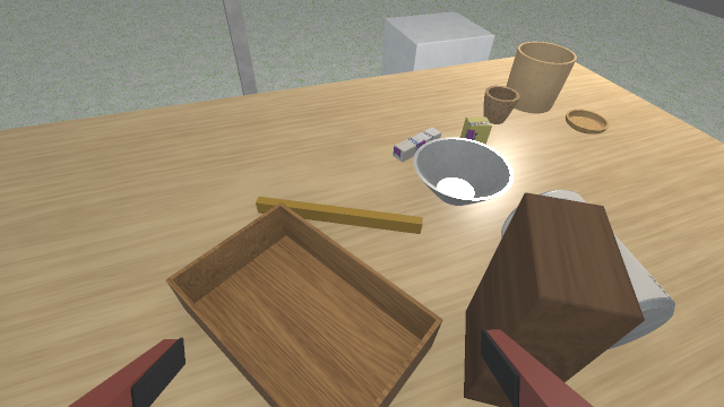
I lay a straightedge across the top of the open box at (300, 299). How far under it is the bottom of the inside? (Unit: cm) 4
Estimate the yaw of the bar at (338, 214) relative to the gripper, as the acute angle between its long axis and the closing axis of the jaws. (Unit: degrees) 10
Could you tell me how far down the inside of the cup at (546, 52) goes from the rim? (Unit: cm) 7
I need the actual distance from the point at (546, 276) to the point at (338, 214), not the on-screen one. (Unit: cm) 22
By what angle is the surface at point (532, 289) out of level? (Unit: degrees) 90
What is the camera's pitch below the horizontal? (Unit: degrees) 45
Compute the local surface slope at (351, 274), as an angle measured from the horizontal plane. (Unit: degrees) 90
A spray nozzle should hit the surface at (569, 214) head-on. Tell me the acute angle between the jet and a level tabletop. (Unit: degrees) 90
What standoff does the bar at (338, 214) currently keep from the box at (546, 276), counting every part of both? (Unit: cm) 9
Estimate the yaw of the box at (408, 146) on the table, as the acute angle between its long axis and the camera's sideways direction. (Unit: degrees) 40
